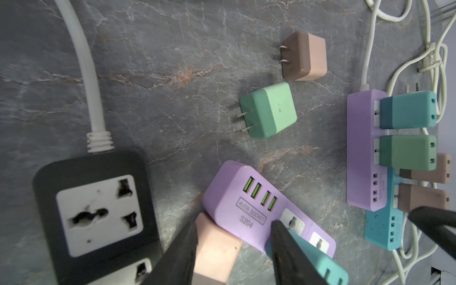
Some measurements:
> Quick one: depth of the teal plug at 407,111?
1. 8.0 inches 2. 4.9 inches
1
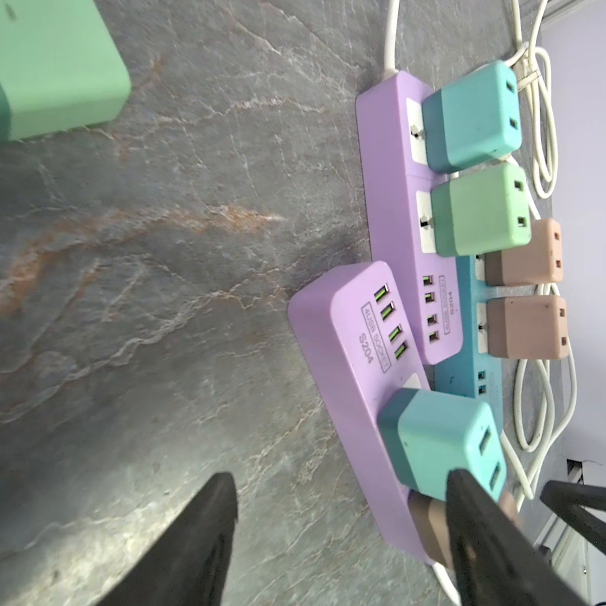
> Quick one: depth of the teal plug at 471,112?
1. 2.6 inches 2. 4.4 inches 3. 7.3 inches
3
